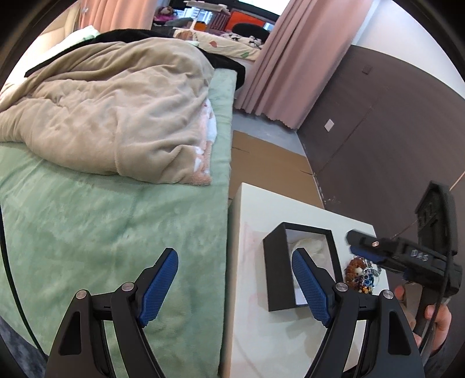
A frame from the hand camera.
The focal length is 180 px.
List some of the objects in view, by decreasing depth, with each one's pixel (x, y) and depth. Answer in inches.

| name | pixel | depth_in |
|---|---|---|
| brown cardboard sheet | [255, 162] | 45.1 |
| black open box | [284, 292] | 7.6 |

